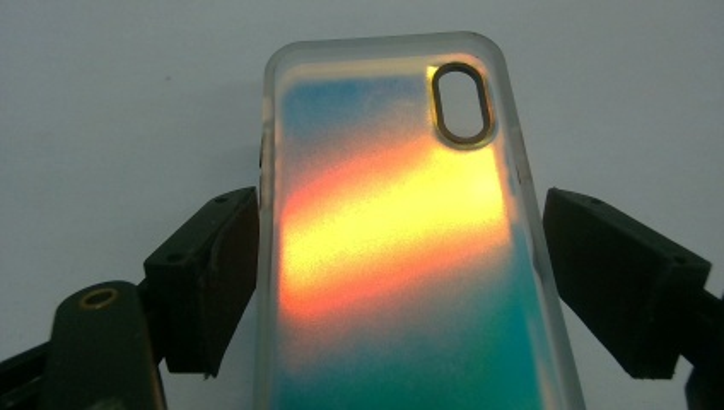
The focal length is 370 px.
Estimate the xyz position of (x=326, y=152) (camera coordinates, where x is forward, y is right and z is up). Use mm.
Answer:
(91, -9, 13)

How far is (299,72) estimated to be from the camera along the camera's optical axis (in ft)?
0.319

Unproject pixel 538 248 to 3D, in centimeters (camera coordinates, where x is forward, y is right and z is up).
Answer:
(8.4, 4.0, -1.0)

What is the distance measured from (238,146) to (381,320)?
0.103m

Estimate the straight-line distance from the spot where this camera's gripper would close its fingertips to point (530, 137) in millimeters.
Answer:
92

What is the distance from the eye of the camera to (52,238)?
0.422ft

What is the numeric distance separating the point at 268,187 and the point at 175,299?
0.108 ft

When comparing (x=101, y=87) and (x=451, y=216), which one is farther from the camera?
(x=101, y=87)

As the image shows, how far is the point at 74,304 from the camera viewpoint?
63 mm

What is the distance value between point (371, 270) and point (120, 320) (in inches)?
1.87

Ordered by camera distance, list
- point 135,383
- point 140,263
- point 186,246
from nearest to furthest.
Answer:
point 135,383, point 186,246, point 140,263

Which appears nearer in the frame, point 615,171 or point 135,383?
point 135,383

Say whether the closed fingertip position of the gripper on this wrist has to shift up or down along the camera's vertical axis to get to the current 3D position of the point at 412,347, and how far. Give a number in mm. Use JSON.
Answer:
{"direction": "down", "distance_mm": 28}

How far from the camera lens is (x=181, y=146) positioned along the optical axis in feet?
0.488

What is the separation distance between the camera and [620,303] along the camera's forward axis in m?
0.075

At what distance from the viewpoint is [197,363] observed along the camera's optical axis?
0.070 meters

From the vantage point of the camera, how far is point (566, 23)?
203 mm

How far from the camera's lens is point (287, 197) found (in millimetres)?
88

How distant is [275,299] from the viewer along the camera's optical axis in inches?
3.17

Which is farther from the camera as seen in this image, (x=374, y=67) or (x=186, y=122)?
(x=186, y=122)

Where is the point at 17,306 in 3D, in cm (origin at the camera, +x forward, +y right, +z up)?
(11.8, -11.1, -3.3)

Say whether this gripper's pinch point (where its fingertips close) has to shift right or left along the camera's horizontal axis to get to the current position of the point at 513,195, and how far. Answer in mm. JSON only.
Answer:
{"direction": "right", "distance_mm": 26}

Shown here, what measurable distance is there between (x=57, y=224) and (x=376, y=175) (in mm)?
120

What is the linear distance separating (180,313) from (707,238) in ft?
0.644

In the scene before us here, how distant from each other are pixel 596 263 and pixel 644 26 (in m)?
0.201

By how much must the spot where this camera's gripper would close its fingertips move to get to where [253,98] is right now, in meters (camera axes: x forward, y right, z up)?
(0.050, -0.057, 0.049)

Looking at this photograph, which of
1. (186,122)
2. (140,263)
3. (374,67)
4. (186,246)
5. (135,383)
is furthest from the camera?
(186,122)
